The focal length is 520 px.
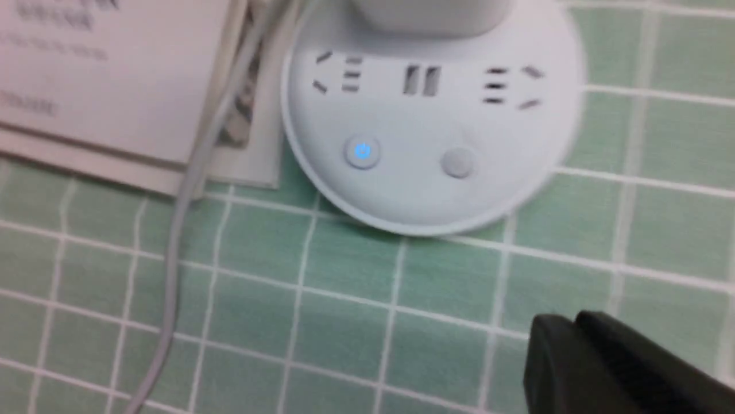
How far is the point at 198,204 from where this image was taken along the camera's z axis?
0.920 ft

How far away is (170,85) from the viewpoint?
9.72 inches

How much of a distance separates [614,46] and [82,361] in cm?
32.3

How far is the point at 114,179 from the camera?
265mm

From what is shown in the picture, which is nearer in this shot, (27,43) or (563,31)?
(563,31)

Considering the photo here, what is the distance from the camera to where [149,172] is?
0.258 meters

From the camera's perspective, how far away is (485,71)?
22.5 centimetres

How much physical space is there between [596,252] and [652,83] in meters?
0.082

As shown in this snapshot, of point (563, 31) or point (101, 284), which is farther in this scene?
point (101, 284)

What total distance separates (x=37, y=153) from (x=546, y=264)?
0.262m

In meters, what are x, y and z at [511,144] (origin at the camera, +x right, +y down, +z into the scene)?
(0.056, -0.031, 0.221)

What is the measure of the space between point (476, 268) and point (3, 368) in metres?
0.278

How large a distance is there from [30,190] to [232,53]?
0.510 feet

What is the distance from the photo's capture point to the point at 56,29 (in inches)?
10.26

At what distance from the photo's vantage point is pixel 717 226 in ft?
0.764

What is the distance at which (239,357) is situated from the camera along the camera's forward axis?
27.1 centimetres

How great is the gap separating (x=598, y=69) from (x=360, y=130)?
0.117m

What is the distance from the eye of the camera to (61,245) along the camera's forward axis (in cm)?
29.7

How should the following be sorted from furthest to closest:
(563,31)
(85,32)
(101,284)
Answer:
(101,284)
(85,32)
(563,31)

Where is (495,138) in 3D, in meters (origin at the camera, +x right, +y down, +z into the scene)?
(0.050, -0.033, 0.222)

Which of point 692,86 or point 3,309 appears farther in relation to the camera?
point 3,309

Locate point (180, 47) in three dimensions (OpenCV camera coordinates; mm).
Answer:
(-94, -80, 248)

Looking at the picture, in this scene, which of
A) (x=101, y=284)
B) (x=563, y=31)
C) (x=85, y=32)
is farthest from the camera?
(x=101, y=284)
